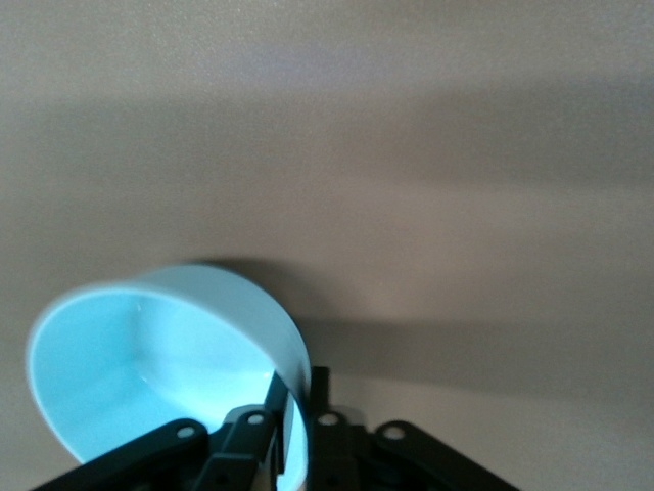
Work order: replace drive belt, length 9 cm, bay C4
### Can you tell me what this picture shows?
A black gripper is at the rim of a pale blue cup-like container lying tilted on a plain greyish-brown surface.

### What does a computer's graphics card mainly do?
It produces the images that are shown on the screen.

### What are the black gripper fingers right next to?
A round, open container

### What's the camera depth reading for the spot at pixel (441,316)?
Approx. 0.164 m

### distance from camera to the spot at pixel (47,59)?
Approx. 0.154 m

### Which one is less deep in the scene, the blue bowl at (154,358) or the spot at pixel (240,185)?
The spot at pixel (240,185)

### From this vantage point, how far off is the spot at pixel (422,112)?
Approx. 0.134 m

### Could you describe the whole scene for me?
Most of the view is a smooth, plain greyish-brown surface with soft bands of shadow across it. At the lower left, a light blue, rounded container has its open end facing the left, and its inside looks brightly lit. Dark gripper fingers reach in from the bottom edge and meet its rim.

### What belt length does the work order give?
9 cm

